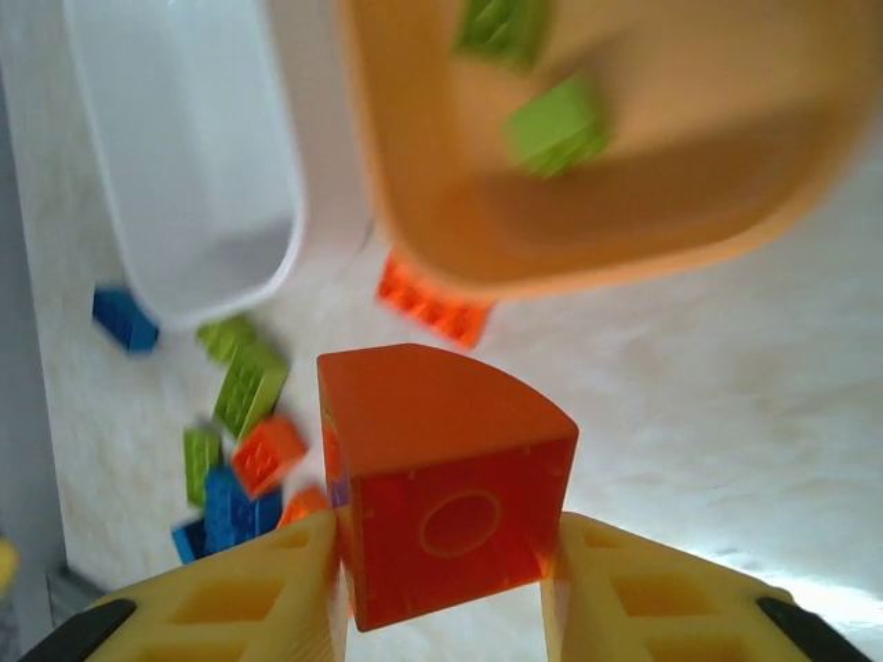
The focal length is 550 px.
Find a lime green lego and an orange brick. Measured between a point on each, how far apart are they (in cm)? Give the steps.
Lime green lego: at (559, 131), depth ≈ 20.3 cm
Orange brick: at (455, 455), depth ≈ 7.5 cm
Difference across the image ≈ 10.3 cm
Depth difference = 20.3 − 7.5 = 12.8 cm
Total distance = √(difference across the image² + depth difference²) = √(10.3² + 12.8²) = 16.4 cm
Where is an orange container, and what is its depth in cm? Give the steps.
Position in the image: (740, 102)
Edge pixels: (367, 149), (850, 149)
Span in the image = 850 − 367 = 483 px
Physical span ≈ 15.6 cm
Distance from the camera = focal length × physical span / span in the image = 550 × 15.6 / 483 = 17.8 cm
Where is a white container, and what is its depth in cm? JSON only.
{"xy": [215, 97], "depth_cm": 35.4}
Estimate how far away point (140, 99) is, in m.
0.345
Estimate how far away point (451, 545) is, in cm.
8.2
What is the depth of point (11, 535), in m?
0.622
